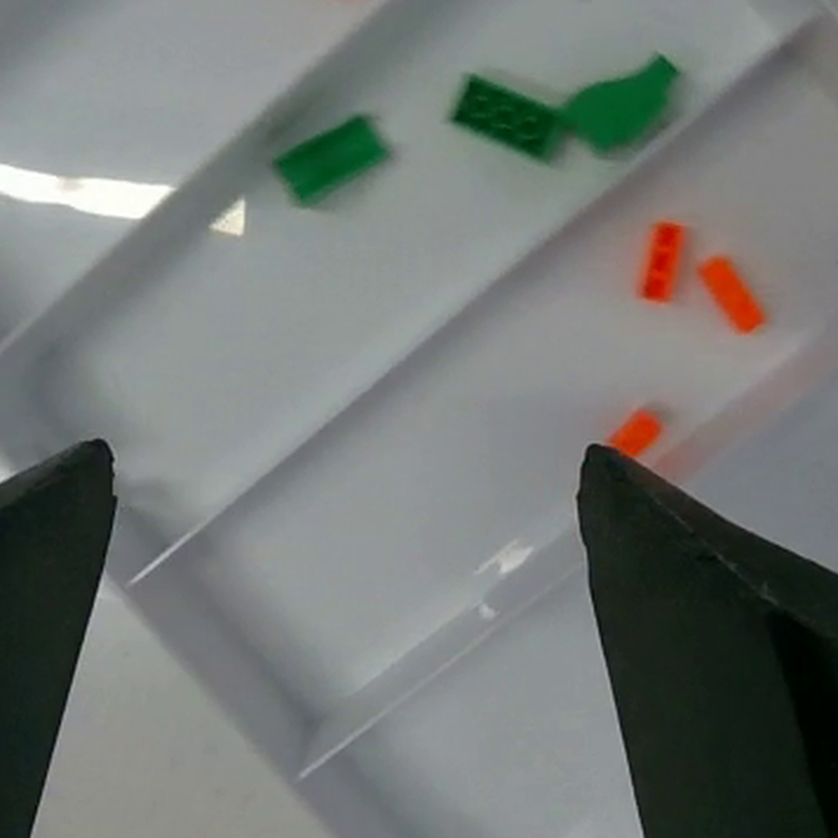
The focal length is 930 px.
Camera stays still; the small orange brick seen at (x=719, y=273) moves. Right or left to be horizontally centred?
left
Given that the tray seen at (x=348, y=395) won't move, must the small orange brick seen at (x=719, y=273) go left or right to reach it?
left
